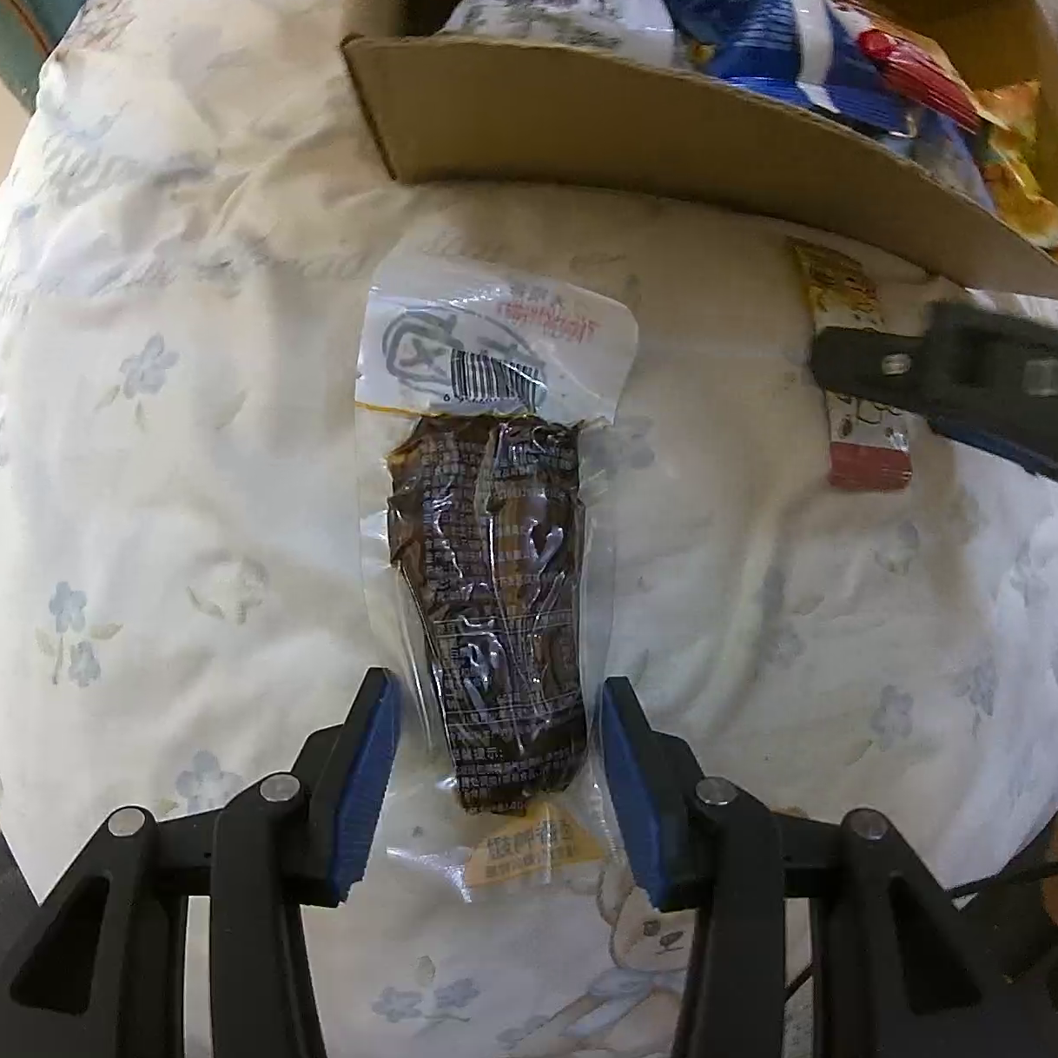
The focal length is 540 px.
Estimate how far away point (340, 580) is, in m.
0.131
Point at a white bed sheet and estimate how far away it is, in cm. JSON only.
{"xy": [147, 483], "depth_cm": 12.9}
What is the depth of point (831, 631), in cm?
14.0
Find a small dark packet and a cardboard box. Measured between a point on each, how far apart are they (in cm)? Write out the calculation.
Small dark packet: pixel (485, 507), depth: about 11.5 cm
Cardboard box: pixel (456, 107), depth: about 8.9 cm
Offset in the image plane: about 9.0 cm
Depth offset = 11.5 - 8.9 = 2.6 cm
Total distance = sqrt(offset in the image plane^2 + depth offset^2) = sqrt(9.0^2 + 2.6^2) = 9.4 cm
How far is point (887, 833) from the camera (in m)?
0.056
